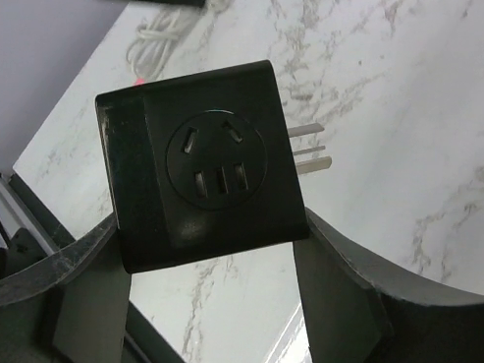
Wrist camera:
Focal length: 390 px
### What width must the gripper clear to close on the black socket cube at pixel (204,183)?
About 5.8 cm.

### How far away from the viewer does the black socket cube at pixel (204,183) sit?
About 12.0 cm.

